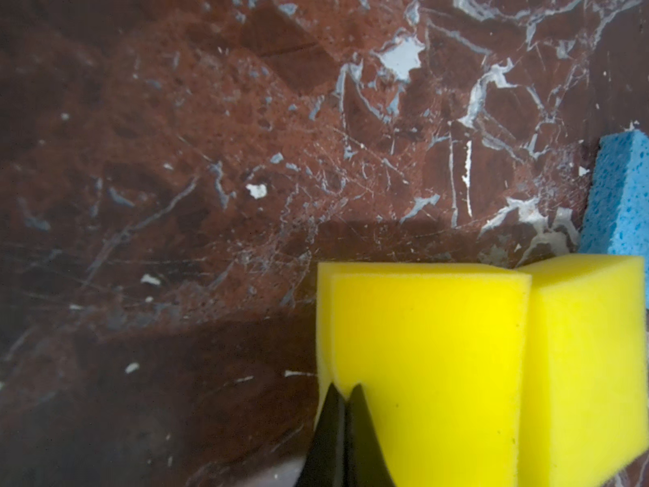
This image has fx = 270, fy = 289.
Q: I'm trying to tell which is farther from the camera, the surface at column 293, row 447 or the surface at column 625, row 223.
A: The surface at column 625, row 223
Q: How far off is the surface at column 276, row 190 from whoever took this picture? Say it as you would aloud.
A: Ten centimetres
Q: Is the separation between the surface at column 85, row 47 and the camera under 16 centimetres? (Y/N)
A: Y
Q: What is the depth value of the surface at column 69, row 122? Say it as you would aloud.
A: Eight centimetres
